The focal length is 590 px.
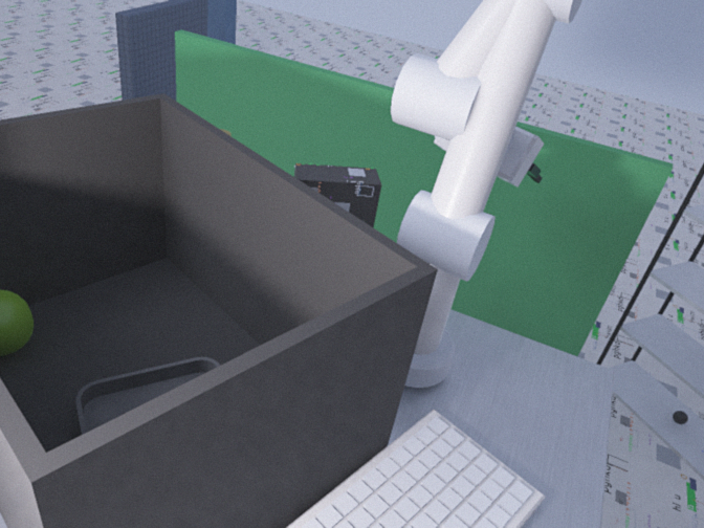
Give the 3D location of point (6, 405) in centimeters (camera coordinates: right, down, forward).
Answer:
(-17.6, 7.2, 29.6)

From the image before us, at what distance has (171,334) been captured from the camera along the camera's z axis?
0.661 m

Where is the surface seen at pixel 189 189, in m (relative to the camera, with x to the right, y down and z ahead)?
(-0.186, -0.086, 0.671)

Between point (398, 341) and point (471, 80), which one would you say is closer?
point (398, 341)

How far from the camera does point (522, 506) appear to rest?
538mm

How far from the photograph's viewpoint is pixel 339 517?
1.633 ft

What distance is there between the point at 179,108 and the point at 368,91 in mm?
457

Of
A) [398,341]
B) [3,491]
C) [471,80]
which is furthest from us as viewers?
[471,80]

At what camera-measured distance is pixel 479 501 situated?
532mm

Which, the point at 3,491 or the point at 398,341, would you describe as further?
the point at 398,341

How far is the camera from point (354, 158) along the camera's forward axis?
3.589ft

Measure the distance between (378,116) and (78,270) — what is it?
57.1 centimetres

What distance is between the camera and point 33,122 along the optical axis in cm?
56.6

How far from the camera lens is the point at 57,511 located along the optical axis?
28.7cm

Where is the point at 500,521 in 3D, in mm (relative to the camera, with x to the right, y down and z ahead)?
(127, 222, 519)

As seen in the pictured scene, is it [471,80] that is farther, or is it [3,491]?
[471,80]

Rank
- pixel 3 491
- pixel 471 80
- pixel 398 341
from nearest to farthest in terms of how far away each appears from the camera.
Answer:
1. pixel 3 491
2. pixel 398 341
3. pixel 471 80

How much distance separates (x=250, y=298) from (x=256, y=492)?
0.259 m

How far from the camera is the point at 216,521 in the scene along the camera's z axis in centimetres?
40.8

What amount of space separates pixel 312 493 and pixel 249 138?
81.1cm

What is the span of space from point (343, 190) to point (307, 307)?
151mm

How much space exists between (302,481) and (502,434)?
24.3 cm

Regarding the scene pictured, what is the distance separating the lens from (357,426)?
0.500 meters
